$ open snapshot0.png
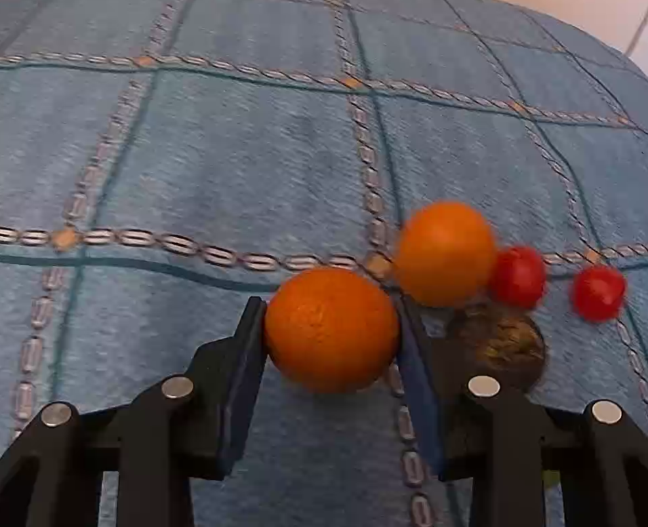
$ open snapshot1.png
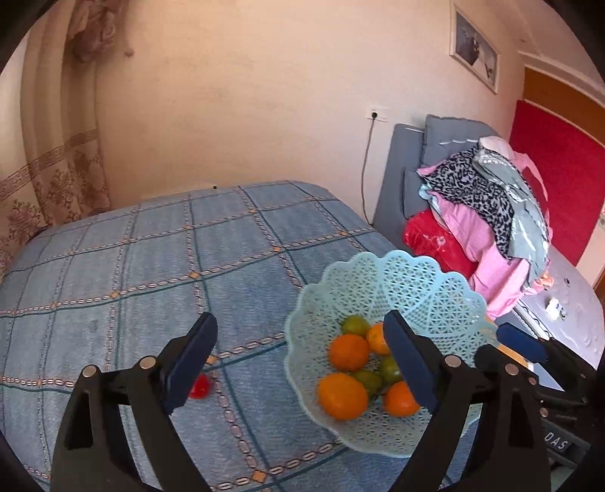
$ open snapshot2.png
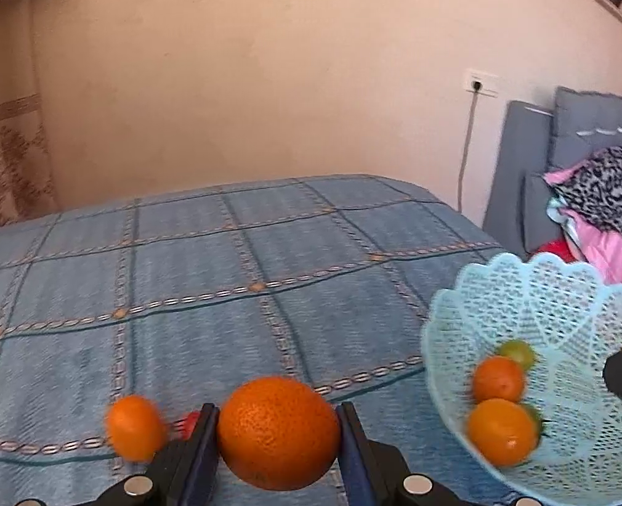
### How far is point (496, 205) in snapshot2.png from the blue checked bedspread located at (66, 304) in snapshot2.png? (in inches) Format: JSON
{"answer_in": 60.6}

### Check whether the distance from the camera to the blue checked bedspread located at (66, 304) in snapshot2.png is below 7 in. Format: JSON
{"answer": false}

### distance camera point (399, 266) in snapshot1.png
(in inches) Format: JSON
{"answer_in": 9.6}

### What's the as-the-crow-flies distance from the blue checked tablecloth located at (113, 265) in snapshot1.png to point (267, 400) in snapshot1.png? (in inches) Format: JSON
{"answer_in": 11.5}

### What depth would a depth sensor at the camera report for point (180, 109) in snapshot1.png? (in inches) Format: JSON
{"answer_in": 29.8}

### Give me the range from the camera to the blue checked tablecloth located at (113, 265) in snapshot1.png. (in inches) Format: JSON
{"answer_in": 10.6}

